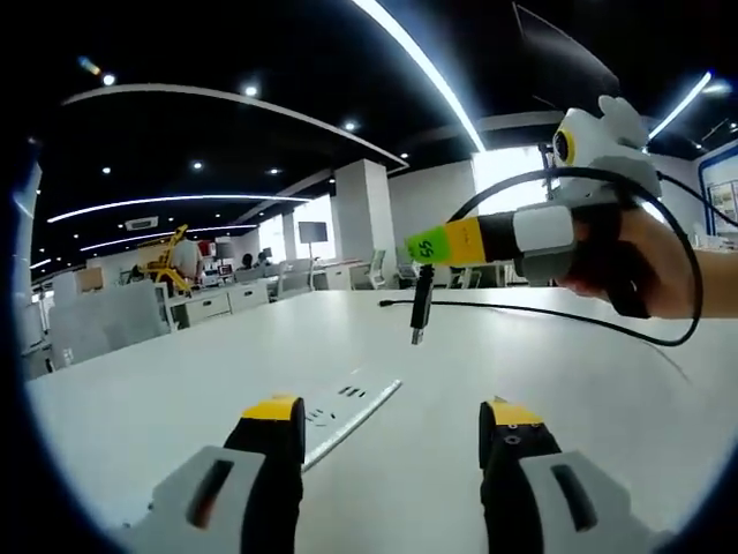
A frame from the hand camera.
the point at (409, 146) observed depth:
3.80 m
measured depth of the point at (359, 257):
4.31 m
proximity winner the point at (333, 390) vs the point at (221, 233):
the point at (333, 390)
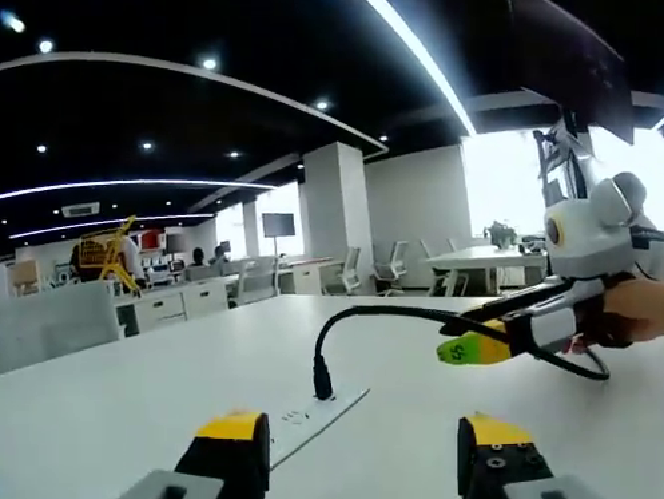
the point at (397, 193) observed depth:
5.13 m
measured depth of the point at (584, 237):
0.14 m
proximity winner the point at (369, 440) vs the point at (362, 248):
the point at (369, 440)
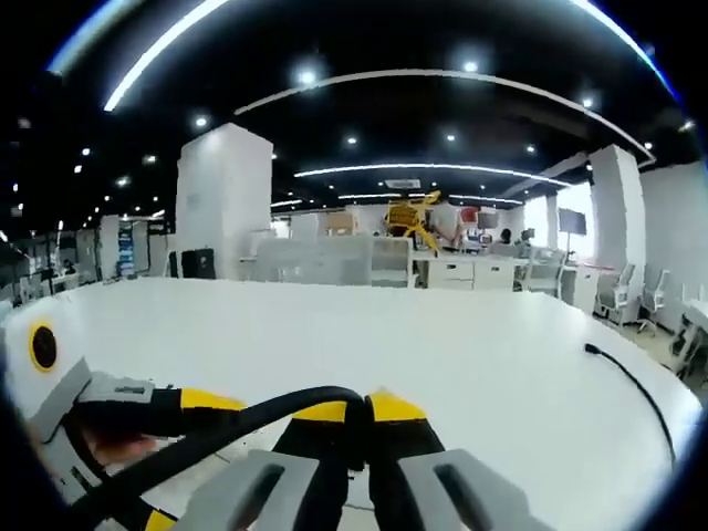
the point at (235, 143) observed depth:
2.24 m
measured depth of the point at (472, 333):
0.34 m
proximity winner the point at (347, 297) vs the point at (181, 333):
the point at (181, 333)
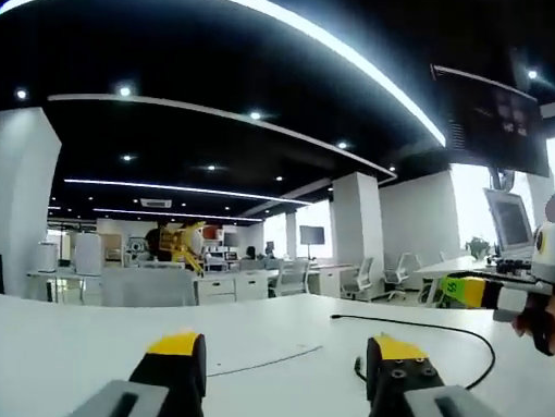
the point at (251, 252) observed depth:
4.98 m
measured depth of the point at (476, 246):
2.07 m
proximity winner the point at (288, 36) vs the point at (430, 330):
the point at (430, 330)
